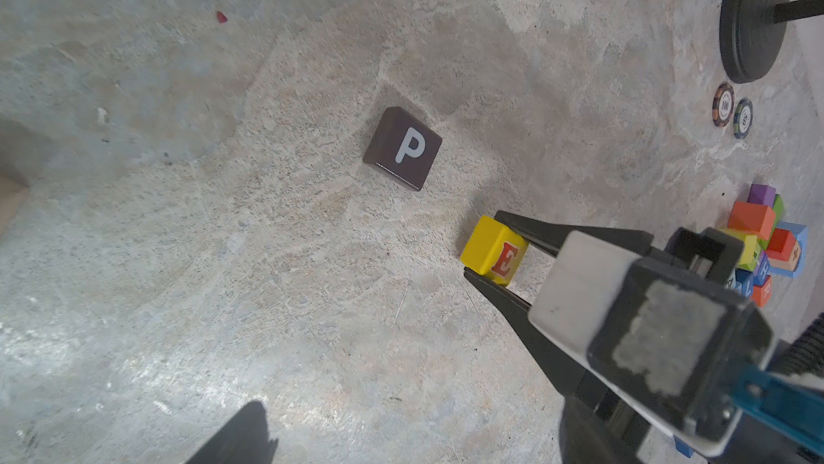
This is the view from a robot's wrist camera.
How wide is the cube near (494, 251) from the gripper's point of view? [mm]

31 millimeters

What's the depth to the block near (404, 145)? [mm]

182 millimeters

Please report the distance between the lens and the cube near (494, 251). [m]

0.203 meters

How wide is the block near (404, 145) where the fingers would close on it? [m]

0.032 meters

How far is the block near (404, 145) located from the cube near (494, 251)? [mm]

73 millimeters

